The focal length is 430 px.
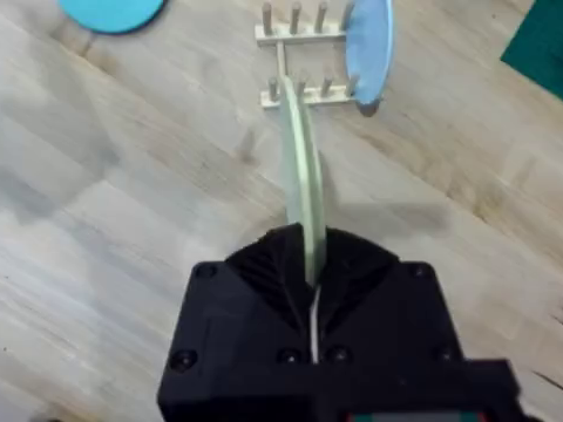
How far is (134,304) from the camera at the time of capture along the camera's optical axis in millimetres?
448

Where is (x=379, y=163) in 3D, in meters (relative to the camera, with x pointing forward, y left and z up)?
(0.448, -0.104, 0.050)

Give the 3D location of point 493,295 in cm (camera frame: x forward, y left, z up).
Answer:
(44.7, -22.7, -9.1)

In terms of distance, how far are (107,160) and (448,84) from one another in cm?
36.5

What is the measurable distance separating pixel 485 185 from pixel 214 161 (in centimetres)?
28.9

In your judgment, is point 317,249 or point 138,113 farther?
point 138,113

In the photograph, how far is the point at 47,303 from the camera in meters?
0.448

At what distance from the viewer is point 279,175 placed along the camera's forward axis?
0.447 meters

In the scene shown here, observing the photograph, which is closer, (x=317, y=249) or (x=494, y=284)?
(x=317, y=249)

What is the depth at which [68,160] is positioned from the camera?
0.447 metres

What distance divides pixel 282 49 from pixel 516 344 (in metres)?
0.399

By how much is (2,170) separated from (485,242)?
502 millimetres

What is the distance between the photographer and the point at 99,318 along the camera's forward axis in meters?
0.448

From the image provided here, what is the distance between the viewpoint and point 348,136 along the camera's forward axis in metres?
0.448

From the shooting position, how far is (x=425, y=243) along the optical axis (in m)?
0.447

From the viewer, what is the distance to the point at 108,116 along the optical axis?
0.447 m

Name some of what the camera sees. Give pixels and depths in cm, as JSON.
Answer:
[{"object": "cream plate", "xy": [305, 176], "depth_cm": 17.4}, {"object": "rack", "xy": [305, 53], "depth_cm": 44.7}]

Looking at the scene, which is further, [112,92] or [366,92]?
[112,92]
